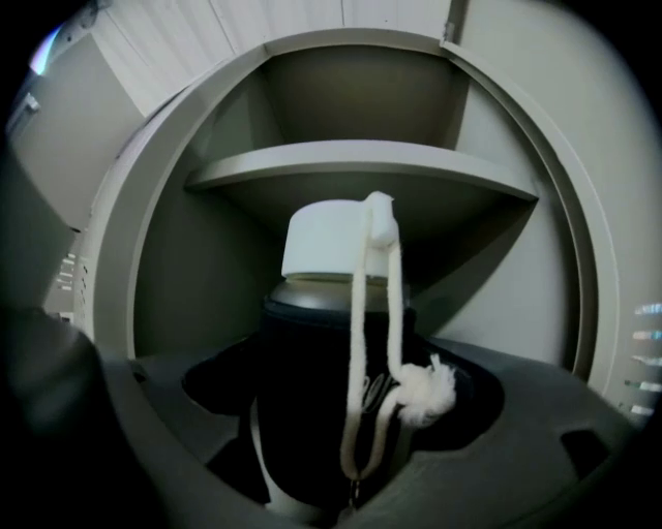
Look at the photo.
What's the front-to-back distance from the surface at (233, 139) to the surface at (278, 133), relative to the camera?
9.5 centimeters

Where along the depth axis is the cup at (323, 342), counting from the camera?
7.5 centimeters

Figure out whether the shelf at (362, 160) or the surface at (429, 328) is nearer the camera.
the shelf at (362, 160)

